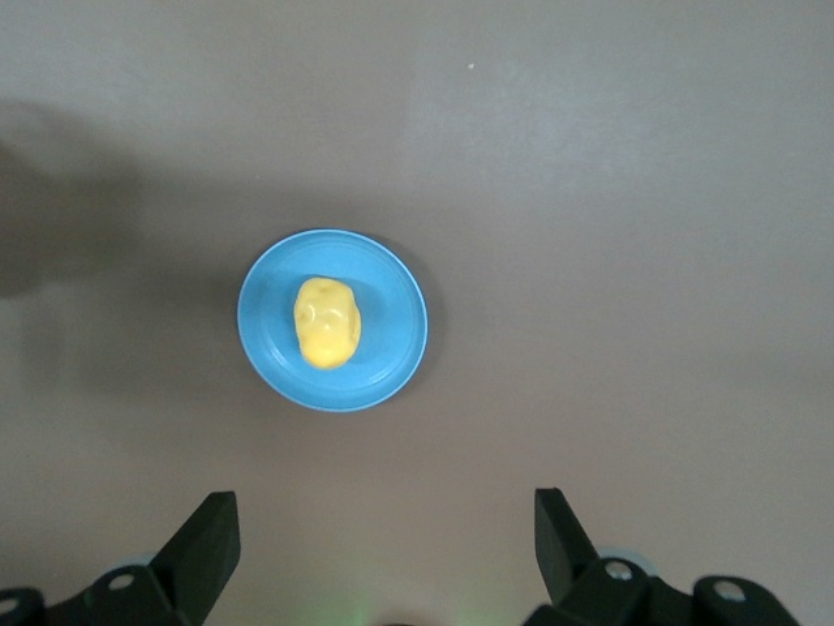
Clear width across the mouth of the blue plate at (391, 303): 18.7 cm
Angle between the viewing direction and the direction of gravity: 17°
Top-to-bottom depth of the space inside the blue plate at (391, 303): 1.5 cm
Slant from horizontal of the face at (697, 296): 0°
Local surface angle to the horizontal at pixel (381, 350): 6°
